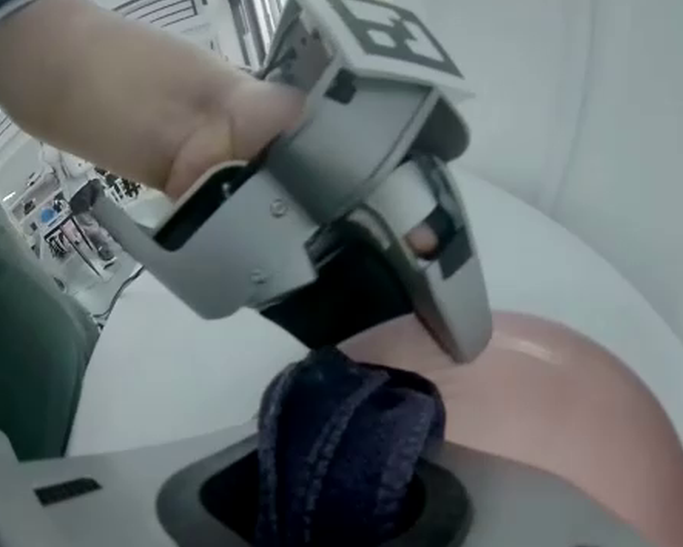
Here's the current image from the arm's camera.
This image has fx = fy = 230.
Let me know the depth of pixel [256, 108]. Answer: 8.4 cm
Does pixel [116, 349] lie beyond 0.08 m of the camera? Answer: yep
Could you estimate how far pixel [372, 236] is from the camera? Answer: 10.7 cm
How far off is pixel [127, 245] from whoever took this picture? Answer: 6.3 cm
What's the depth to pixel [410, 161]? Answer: 9.9 cm
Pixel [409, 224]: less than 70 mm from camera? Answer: nope
